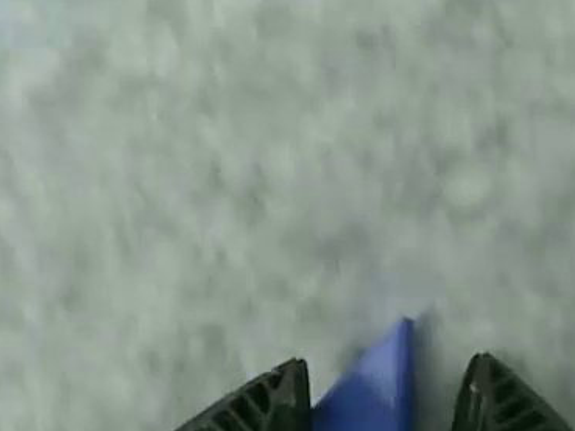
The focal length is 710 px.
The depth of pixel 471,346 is 137 mm.
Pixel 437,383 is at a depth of 139 mm.
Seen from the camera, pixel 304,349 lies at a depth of 148 mm.
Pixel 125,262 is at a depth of 165 mm.
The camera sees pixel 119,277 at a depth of 164 mm.
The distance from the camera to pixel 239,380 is 151 mm.
